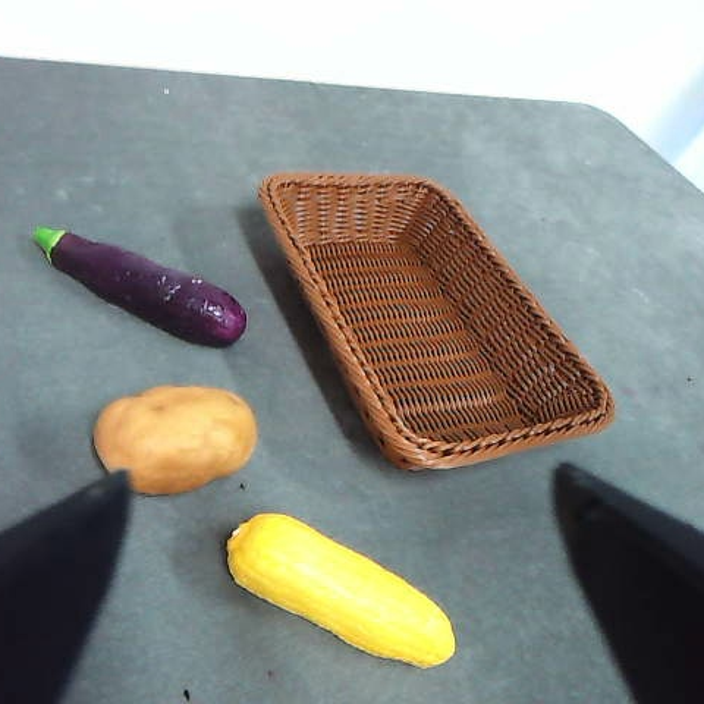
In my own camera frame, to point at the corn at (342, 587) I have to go down.
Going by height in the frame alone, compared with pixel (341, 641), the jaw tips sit higher.
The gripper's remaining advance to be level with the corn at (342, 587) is 16.7 cm.
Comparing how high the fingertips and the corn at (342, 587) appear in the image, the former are higher.
